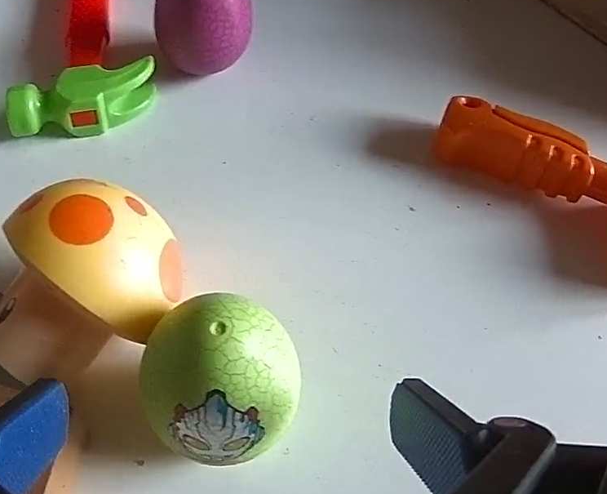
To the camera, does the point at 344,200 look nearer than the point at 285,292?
No

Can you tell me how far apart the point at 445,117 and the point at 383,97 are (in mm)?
47

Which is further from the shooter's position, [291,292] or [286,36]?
[286,36]

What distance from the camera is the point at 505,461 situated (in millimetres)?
81

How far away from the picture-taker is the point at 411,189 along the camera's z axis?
0.273 metres

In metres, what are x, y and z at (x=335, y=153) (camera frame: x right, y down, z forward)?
(0.015, -0.043, 0.280)

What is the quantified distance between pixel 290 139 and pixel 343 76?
0.056 metres

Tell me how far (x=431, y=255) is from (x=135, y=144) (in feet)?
0.466

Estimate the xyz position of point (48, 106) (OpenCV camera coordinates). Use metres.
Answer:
(-0.117, -0.066, 0.259)

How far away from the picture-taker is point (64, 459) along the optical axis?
0.180 m

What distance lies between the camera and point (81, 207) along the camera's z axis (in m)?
0.172

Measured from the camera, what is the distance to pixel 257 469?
198 millimetres

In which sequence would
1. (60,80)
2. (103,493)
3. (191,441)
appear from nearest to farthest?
(191,441), (103,493), (60,80)

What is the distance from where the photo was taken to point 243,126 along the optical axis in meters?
0.284

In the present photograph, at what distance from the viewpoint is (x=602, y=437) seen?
21.6 cm

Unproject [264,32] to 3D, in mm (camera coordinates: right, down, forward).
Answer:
(-20, -120, 327)

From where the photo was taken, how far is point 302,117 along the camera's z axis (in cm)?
29.1

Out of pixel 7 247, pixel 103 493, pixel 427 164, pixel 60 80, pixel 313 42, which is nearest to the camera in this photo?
pixel 103 493

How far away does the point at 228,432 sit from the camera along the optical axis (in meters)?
0.156

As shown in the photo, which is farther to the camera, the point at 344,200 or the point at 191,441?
the point at 344,200

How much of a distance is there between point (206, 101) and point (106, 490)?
7.38 inches

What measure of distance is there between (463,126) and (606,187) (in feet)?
0.247

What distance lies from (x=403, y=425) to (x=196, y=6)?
0.209 meters
